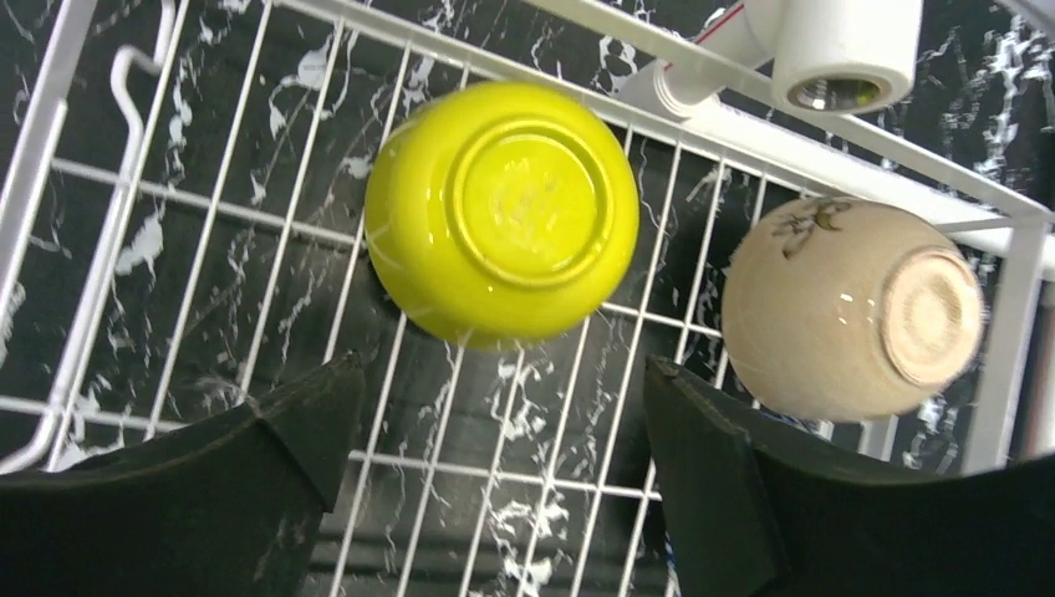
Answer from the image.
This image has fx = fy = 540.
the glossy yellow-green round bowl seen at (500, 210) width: 10.3 cm
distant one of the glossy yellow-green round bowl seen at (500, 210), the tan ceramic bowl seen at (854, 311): The tan ceramic bowl
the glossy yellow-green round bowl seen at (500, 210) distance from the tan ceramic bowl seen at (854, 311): 15.2 cm
